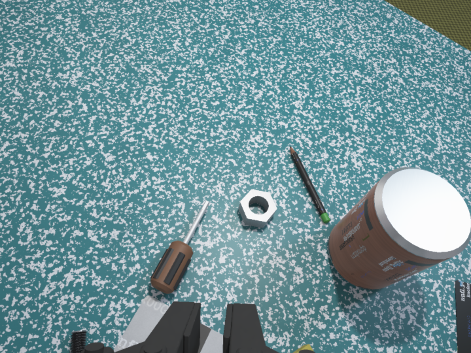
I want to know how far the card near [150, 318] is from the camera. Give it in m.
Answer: 0.301 m
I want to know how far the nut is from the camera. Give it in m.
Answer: 0.358 m
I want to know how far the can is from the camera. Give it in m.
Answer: 0.245 m
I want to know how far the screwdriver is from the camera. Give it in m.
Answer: 0.304 m
